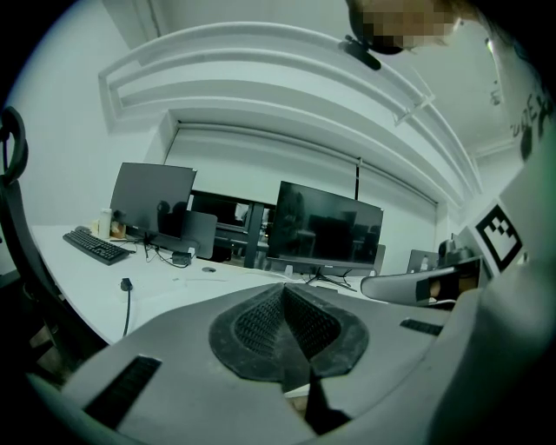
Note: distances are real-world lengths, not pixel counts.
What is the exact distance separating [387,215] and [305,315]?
1523mm

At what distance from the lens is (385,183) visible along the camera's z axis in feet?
3.72

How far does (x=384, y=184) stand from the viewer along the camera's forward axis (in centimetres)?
113.3

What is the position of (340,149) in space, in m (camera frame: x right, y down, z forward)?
(0.534, -0.630, 1.000)

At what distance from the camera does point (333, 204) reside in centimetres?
59.1

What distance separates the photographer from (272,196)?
0.98 meters

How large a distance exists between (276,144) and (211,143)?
21.28 inches

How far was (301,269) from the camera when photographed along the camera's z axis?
707 mm

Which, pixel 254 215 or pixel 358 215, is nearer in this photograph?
pixel 358 215

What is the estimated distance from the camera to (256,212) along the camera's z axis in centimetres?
98.0

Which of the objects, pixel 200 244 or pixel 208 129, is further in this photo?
pixel 208 129

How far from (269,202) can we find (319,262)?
0.57 metres

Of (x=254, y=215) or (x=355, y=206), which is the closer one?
(x=355, y=206)

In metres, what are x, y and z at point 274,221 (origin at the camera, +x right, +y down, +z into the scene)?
(-0.024, 0.001, 0.555)

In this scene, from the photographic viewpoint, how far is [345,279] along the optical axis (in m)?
0.71

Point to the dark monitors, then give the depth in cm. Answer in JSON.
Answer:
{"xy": [326, 228], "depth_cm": 58.7}

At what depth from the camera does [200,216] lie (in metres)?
0.63

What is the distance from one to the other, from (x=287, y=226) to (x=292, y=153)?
73.3cm
